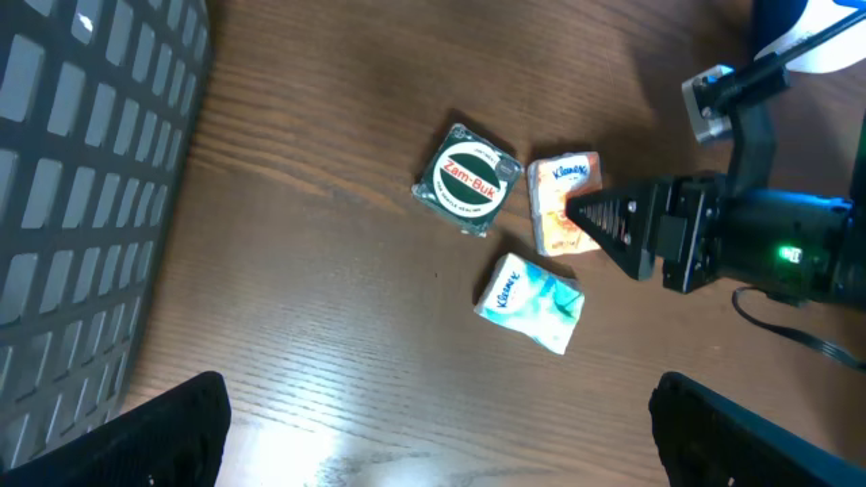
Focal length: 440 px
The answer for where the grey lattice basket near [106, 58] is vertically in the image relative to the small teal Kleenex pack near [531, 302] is up.
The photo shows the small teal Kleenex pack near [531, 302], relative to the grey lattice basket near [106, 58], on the right.
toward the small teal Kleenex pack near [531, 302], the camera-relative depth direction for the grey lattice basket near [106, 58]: farther
